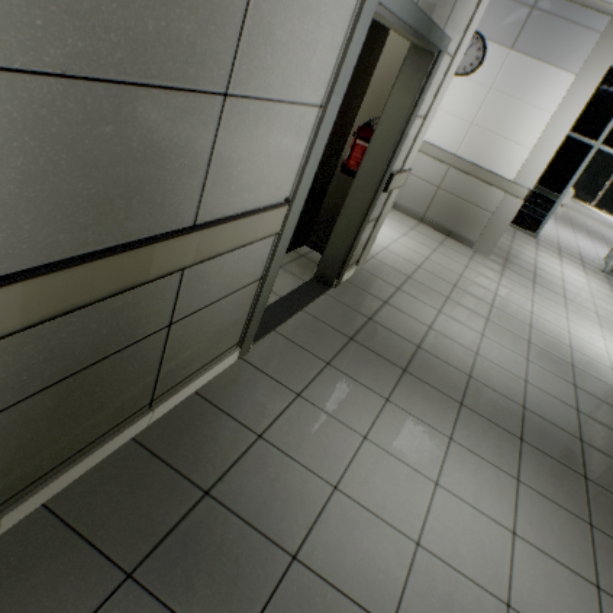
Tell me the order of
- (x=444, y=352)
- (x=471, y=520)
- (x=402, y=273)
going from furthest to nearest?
(x=402, y=273) → (x=444, y=352) → (x=471, y=520)

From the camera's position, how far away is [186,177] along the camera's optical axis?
1.65m

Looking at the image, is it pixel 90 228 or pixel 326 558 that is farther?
pixel 326 558

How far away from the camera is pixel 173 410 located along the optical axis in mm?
2500

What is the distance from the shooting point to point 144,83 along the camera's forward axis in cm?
128

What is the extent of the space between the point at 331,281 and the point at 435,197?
158 inches

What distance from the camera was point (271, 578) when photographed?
190cm

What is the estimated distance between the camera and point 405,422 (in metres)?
3.16

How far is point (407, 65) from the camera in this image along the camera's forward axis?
3642 millimetres

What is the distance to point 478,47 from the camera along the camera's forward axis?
6.78m

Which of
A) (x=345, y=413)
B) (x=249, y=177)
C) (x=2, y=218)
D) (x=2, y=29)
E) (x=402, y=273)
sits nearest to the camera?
(x=2, y=29)

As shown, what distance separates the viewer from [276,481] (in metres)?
2.34

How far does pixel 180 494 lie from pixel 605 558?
255 centimetres

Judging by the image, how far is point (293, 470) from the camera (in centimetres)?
245

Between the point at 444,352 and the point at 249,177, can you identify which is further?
the point at 444,352

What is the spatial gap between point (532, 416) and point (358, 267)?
2241 mm

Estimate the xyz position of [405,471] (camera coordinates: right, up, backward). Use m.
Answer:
(0.59, -1.00, -2.75)

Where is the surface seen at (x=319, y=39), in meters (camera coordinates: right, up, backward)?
(0.05, 1.09, -1.98)

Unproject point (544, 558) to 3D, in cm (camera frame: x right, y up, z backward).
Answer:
(134, -143, -256)

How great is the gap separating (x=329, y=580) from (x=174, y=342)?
1293 millimetres

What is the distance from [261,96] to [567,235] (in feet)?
40.9

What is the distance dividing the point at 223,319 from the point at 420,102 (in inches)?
97.4

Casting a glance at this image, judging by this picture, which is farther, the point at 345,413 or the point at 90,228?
the point at 345,413
